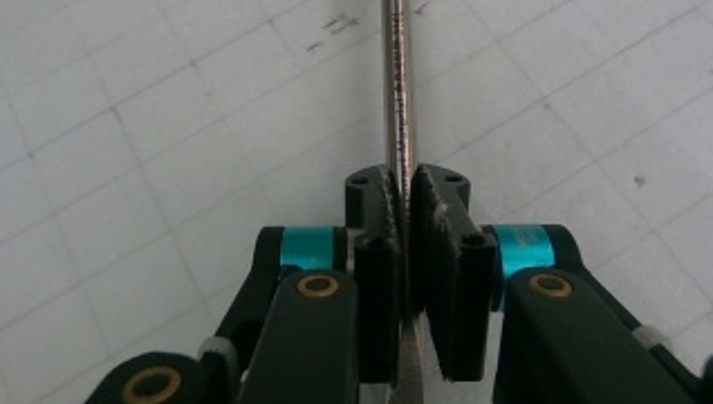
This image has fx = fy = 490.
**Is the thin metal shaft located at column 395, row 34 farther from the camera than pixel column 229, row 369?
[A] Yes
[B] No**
A

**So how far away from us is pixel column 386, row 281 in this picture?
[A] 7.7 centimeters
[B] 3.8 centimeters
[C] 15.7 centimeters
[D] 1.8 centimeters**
A

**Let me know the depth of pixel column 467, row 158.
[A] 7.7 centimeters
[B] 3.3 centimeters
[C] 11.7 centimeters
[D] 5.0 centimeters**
C

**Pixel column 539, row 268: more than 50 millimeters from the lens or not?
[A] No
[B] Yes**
B

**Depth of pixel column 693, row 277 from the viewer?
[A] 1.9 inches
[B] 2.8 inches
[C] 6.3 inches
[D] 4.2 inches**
D

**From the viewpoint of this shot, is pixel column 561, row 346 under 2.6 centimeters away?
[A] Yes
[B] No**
B

